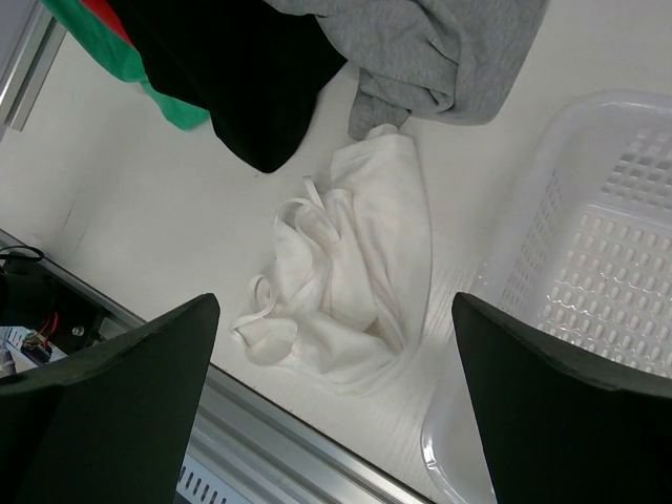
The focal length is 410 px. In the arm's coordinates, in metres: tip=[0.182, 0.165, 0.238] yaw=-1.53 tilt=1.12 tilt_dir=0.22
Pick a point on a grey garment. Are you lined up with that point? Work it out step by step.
Grey garment: at (441, 53)
Where the gripper would land if lowered vertically: (425, 328)
Error right in the picture ≈ 0.031 m
Error up in the picture ≈ 0.237 m
Picture right, in the arm's axes = (cos(yaw), sin(yaw)) = (cos(-1.53), sin(-1.53)) = (0.041, -0.999)
Picture up, in the arm's axes = (-sin(yaw), cos(yaw)) = (0.999, 0.041)
Move = error right · picture right + error up · picture up = 0.031 · (0.041, -0.999) + 0.237 · (0.999, 0.041) = (0.238, -0.021) m
Target = tip + move = (0.182, 0.165) + (0.238, -0.021) = (0.420, 0.144) m
Distance to move = √(0.238² + (-0.021)²) = 0.239 m
Lined up (within 0.02 m)? 0.239 ≥ 0.02, so no
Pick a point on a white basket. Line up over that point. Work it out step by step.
White basket: at (588, 273)
Where the gripper would land if lowered vertically: (425, 328)
Error right in the picture ≈ 0.130 m
Error up in the picture ≈ 0.041 m
Picture right, in the arm's axes = (cos(yaw), sin(yaw)) = (cos(-1.53), sin(-1.53)) = (0.041, -0.999)
Picture up, in the arm's axes = (-sin(yaw), cos(yaw)) = (0.999, 0.041)
Move = error right · picture right + error up · picture up = 0.130 · (0.041, -0.999) + 0.041 · (0.999, 0.041) = (0.046, -0.128) m
Target = tip + move = (0.182, 0.165) + (0.046, -0.128) = (0.228, 0.037) m
Distance to move = √(0.046² + (-0.128)²) = 0.136 m
Lined up before the move (within 0.02 m)? 0.136 ≥ 0.02, so no
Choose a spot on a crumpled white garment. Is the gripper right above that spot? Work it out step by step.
Crumpled white garment: at (357, 284)
Where the gripper would land if lowered vertically: (425, 328)
Error right in the picture ≈ -0.059 m
Error up in the picture ≈ 0.041 m
Picture right, in the arm's axes = (cos(yaw), sin(yaw)) = (cos(-1.53), sin(-1.53)) = (0.041, -0.999)
Picture up, in the arm's axes = (-sin(yaw), cos(yaw)) = (0.999, 0.041)
Move = error right · picture right + error up · picture up = -0.059 · (0.041, -0.999) + 0.041 · (0.999, 0.041) = (0.039, 0.061) m
Target = tip + move = (0.182, 0.165) + (0.039, 0.061) = (0.221, 0.226) m
Distance to move = √(0.039² + 0.061²) = 0.072 m
Lined up (within 0.02 m)? 0.072 ≥ 0.02, so no
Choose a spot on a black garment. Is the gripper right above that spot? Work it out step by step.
Black garment: at (242, 74)
Where the gripper would land if lowered vertically: (425, 328)
Error right in the picture ≈ -0.149 m
Error up in the picture ≈ 0.235 m
Picture right, in the arm's axes = (cos(yaw), sin(yaw)) = (cos(-1.53), sin(-1.53)) = (0.041, -0.999)
Picture up, in the arm's axes = (-sin(yaw), cos(yaw)) = (0.999, 0.041)
Move = error right · picture right + error up · picture up = -0.149 · (0.041, -0.999) + 0.235 · (0.999, 0.041) = (0.229, 0.158) m
Target = tip + move = (0.182, 0.165) + (0.229, 0.158) = (0.411, 0.323) m
Distance to move = √(0.229² + 0.158²) = 0.278 m
Lined up (within 0.02 m)? 0.278 ≥ 0.02, so no
